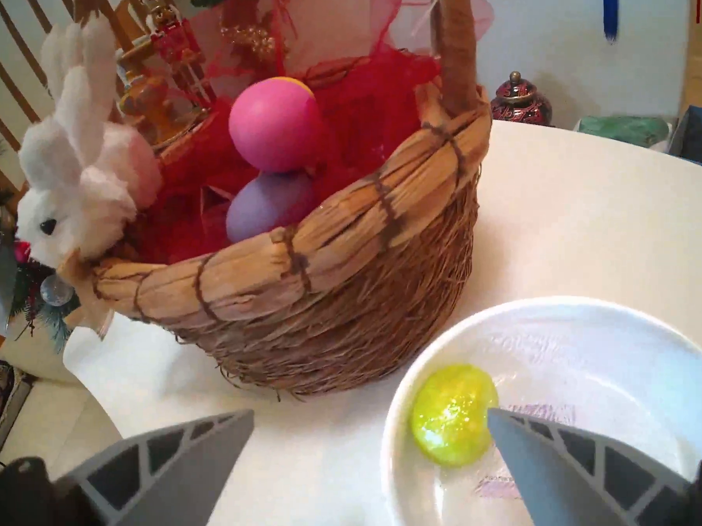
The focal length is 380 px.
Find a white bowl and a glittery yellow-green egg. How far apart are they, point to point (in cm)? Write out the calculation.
White bowl: at (578, 306), depth ≈ 16.1 cm
Glittery yellow-green egg: at (454, 414), depth ≈ 14.8 cm
Difference across the image ≈ 7.3 cm
Depth difference = 16.1 − 14.8 = 1.3 cm
Distance = √(difference across the image² + depth difference²) = √(7.3² + 1.3²) = 7.4 cm
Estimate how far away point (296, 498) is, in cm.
19.9
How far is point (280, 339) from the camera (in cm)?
17.4
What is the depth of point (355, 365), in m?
0.20
